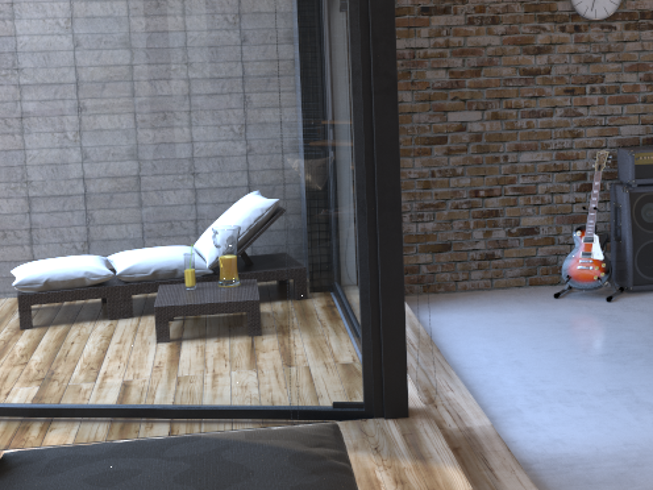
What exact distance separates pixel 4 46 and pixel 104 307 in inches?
44.6

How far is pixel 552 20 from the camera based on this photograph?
25.0 ft

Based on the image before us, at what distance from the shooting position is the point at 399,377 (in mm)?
4711

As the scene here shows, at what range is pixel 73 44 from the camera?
15.7ft

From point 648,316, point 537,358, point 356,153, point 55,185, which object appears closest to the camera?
point 356,153

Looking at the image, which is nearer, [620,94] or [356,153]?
[356,153]

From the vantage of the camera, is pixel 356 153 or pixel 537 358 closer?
pixel 356 153

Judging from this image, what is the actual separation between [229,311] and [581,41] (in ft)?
12.7

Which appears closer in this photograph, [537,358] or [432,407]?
[432,407]

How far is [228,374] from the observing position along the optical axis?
4.89m

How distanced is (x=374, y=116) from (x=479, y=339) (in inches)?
97.4

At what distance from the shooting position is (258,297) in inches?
189

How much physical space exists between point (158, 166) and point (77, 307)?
0.70m

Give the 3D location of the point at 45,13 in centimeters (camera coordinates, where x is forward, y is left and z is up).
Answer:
(478, 112, 93)

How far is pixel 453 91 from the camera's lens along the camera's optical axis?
764 cm

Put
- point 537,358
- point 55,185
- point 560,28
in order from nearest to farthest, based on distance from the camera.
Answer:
1. point 55,185
2. point 537,358
3. point 560,28

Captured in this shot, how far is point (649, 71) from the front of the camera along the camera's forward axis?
305 inches

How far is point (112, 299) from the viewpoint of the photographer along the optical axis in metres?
4.94

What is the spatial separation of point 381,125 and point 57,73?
1.34m

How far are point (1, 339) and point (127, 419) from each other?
0.62 metres

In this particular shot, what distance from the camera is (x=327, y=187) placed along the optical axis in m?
4.66

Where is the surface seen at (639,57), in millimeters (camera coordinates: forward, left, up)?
(7710, -2112, 1269)

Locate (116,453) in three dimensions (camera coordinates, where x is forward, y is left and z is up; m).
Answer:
(3.42, 0.59, -0.59)
